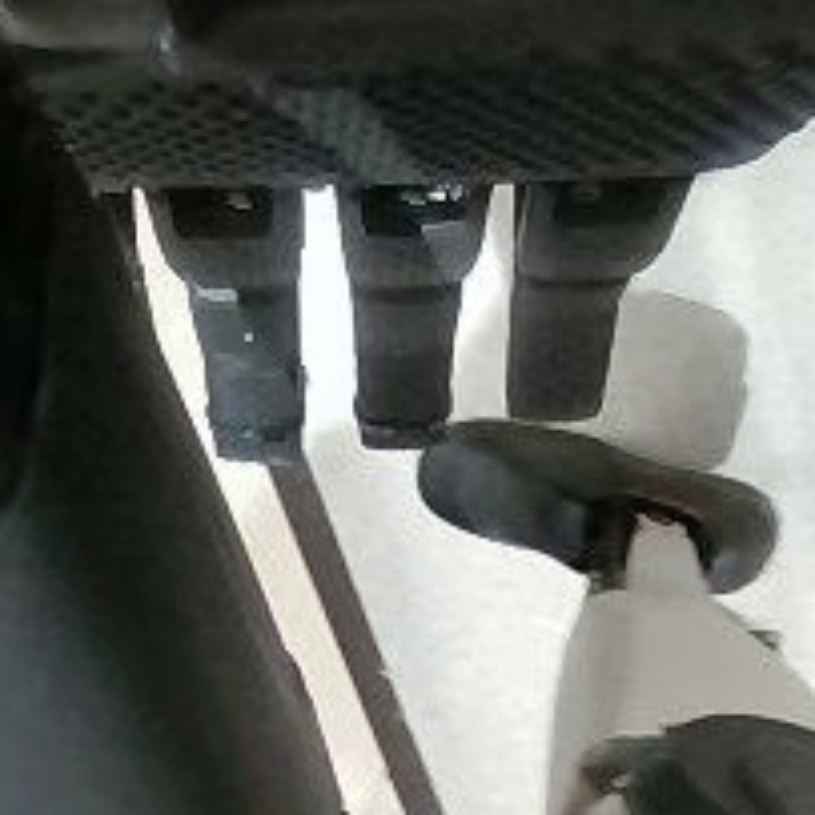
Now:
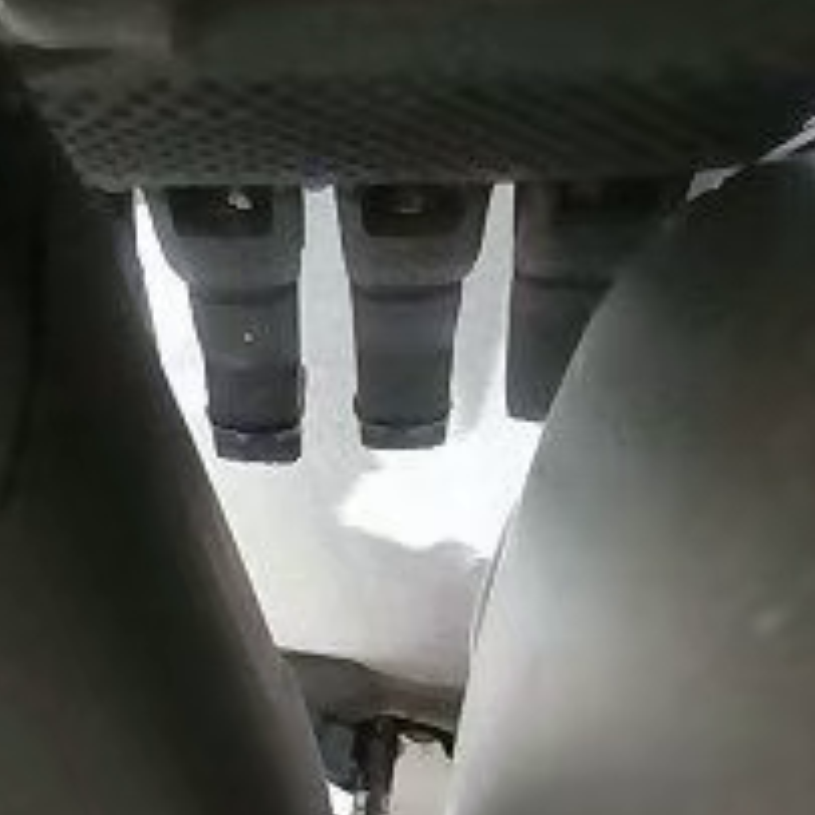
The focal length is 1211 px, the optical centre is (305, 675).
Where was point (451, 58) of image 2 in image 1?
on the gripper
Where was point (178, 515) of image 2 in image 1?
on the gripper
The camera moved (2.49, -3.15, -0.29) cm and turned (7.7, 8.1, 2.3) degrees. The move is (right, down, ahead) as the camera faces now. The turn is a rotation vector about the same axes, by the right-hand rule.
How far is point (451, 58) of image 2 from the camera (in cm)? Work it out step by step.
Match in image 1: it moves with the camera, so can't triangulate
Depth by eye ≈ 6.2 cm
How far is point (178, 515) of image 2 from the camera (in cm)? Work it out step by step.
Match in image 1: it moves with the camera, so can't triangulate
Depth by eye ≈ 6.3 cm
